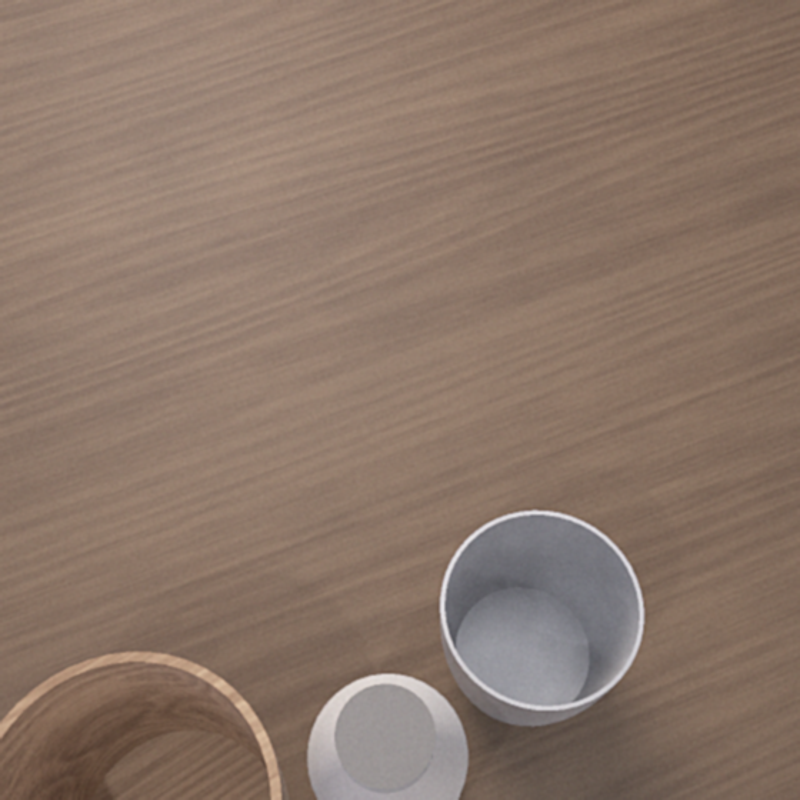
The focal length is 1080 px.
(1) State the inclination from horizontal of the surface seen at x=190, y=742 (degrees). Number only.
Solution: 0
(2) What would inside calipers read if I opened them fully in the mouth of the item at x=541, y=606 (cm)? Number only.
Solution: 7.2
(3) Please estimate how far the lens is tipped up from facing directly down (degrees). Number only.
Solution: 26
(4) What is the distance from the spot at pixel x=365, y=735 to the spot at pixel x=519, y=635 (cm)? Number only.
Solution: 16.4
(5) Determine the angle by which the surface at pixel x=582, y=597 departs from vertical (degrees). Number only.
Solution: 9
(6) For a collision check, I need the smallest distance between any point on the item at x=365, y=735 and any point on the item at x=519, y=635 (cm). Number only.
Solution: 1.5
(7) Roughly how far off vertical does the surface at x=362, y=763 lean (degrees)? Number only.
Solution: 90
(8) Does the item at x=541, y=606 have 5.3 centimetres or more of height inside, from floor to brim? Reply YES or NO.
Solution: YES
